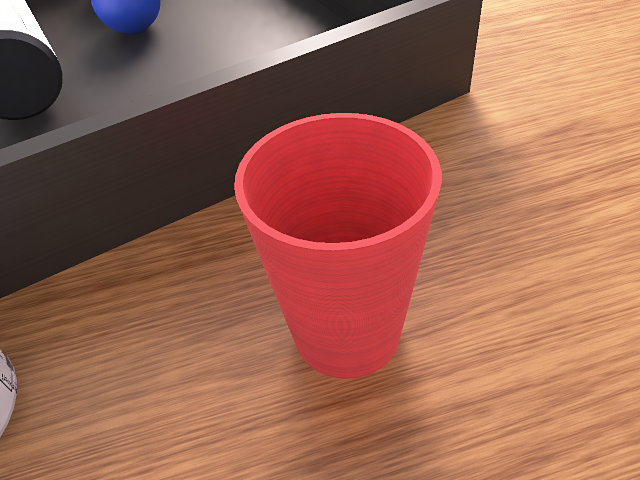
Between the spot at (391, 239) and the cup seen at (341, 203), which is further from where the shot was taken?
The cup seen at (341, 203).
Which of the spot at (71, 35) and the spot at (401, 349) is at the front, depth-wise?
The spot at (401, 349).
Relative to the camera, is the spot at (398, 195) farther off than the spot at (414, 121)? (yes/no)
No.
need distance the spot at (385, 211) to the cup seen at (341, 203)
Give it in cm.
2.0 centimeters.
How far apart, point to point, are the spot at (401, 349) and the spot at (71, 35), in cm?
42.2 centimeters.
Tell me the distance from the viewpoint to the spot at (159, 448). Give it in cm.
24.2 centimeters.
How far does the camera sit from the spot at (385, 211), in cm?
24.6 centimeters.
